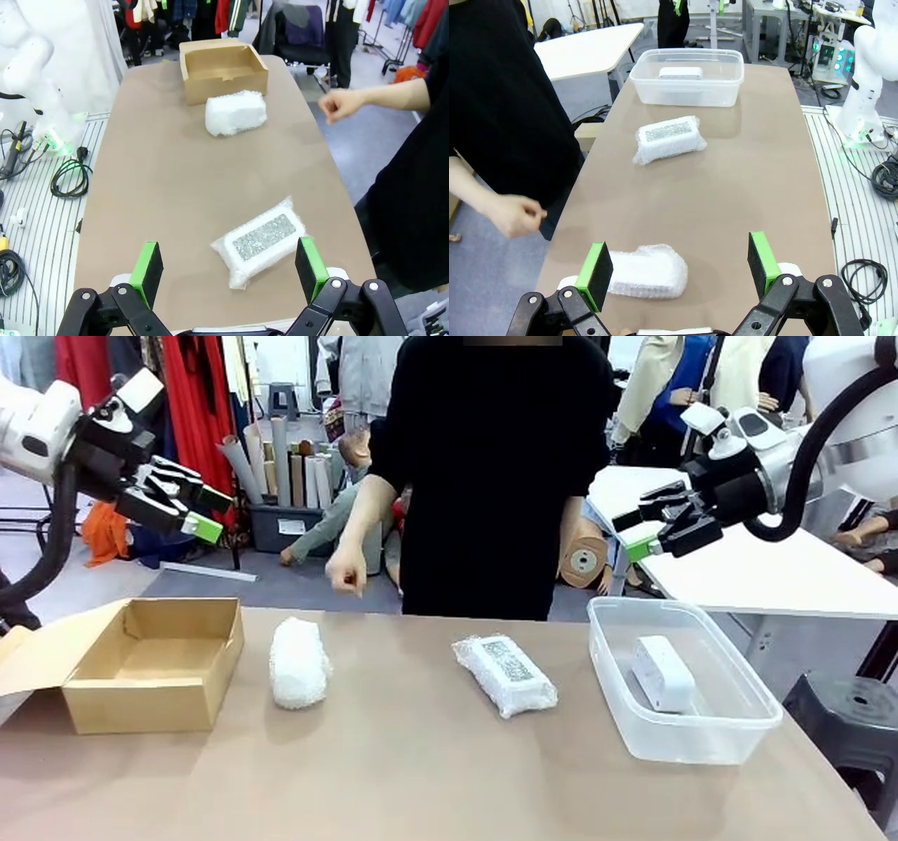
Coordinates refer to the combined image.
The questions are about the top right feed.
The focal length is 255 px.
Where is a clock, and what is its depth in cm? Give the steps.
Position in the image: (679, 72)
Edges: (659, 73), (702, 73)
Size in the image = 702 - 659 = 43 px
Actual size ≈ 13.1 cm
Distance = focal length * actual size / size in the image = 255 * 13.1 / 43 = 77.7 cm
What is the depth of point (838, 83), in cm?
215.3
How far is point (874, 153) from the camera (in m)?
0.732
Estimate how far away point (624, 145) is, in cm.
66.5
